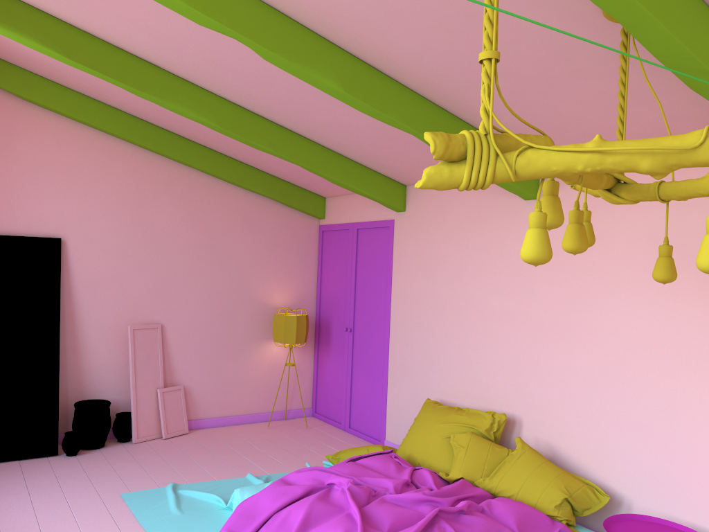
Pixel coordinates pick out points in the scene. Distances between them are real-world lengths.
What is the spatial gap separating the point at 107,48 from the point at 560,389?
4.58 meters

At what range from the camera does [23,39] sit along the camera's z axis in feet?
15.4

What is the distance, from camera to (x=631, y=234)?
4452 millimetres

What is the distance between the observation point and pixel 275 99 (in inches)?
207

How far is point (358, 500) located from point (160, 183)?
4.47 metres

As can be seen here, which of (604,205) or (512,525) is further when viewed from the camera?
(604,205)

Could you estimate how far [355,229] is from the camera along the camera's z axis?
7508 mm

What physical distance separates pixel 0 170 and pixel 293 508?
181 inches

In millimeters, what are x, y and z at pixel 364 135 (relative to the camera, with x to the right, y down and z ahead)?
(90, -1240, 5534)

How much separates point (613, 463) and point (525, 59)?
2.94 m

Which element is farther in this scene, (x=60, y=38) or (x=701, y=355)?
(x=60, y=38)

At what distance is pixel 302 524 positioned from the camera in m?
3.94

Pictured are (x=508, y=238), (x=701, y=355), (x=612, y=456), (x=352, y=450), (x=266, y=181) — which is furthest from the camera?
(x=266, y=181)

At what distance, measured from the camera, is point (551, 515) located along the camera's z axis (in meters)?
4.34

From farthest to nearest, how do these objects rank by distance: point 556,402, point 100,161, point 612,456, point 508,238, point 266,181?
point 266,181 > point 100,161 > point 508,238 > point 556,402 > point 612,456

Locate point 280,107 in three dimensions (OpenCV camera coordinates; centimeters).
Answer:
(-65, -146, 541)

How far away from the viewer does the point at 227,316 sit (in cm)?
758

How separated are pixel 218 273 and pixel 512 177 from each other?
598 cm

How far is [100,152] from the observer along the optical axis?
6.73 meters

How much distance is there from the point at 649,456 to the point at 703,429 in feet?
1.50

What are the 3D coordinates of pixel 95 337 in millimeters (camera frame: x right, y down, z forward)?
(-2851, 710, 6751)

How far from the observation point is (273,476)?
582 centimetres

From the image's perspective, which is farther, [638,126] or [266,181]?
[266,181]
